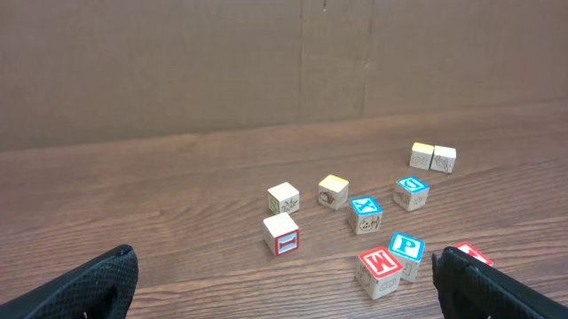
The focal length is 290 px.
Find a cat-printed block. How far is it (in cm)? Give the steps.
Location: (282, 193)
Endpoints: (268, 199), (299, 197)
Size in pixels = √((299 − 268)² + (199 − 197)²) = 31 px
Real size ≈ 3.9 cm
Depth = focal length × real size ÷ size in pixels = 290 × 3.9 ÷ 31 = 36.5 cm
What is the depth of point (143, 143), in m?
0.564
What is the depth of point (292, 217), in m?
0.368
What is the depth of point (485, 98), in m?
0.691
